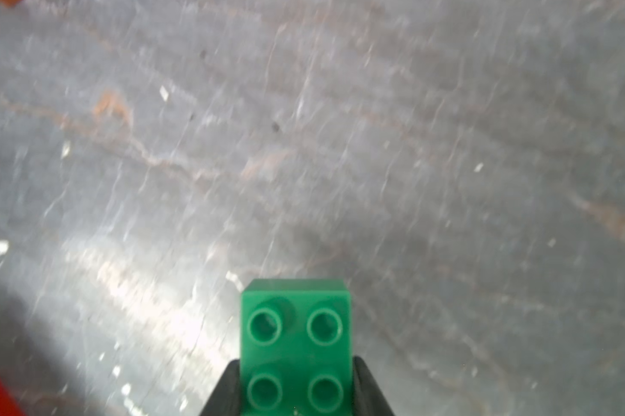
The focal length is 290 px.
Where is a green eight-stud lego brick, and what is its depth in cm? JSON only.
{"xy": [295, 341], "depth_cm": 8.0}
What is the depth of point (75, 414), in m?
0.136
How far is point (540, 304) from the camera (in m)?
0.134
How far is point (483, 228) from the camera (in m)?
0.134
